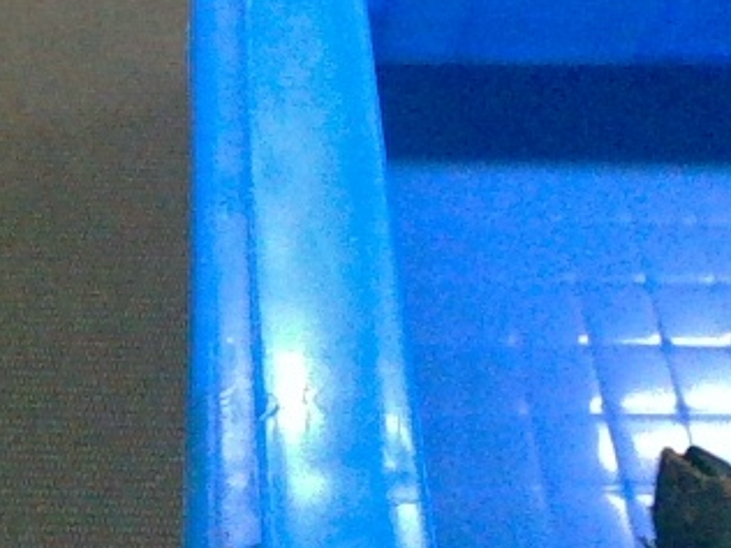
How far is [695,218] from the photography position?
1.030ft

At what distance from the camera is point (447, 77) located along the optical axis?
0.324 meters

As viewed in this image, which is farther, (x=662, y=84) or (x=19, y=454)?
(x=662, y=84)

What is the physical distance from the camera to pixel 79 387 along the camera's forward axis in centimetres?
25.8

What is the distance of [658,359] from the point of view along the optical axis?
0.932 ft

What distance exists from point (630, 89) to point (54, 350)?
21.2 centimetres

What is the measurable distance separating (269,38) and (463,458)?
17.1 centimetres

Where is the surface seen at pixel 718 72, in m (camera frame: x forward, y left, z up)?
(0.346, -0.122, 0.071)

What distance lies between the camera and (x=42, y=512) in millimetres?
238

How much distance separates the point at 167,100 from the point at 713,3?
0.599 ft

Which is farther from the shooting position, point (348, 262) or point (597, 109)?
point (597, 109)

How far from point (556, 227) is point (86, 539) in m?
0.170

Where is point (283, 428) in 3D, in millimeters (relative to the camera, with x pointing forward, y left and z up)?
(87, 8, -15)

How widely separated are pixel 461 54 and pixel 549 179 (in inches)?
2.09

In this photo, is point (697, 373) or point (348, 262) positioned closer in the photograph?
point (348, 262)

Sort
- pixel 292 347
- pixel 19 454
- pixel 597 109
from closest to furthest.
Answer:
pixel 292 347
pixel 19 454
pixel 597 109

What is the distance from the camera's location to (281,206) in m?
0.097

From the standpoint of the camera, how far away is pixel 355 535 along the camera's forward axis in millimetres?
85

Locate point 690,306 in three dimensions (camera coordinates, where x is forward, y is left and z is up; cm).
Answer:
(29.6, -9.6, -1.0)

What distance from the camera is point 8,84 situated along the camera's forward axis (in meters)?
0.314

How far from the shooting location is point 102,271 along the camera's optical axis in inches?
10.98

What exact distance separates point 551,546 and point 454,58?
16.4 centimetres

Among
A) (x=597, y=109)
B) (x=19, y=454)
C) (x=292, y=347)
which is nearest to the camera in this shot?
(x=292, y=347)
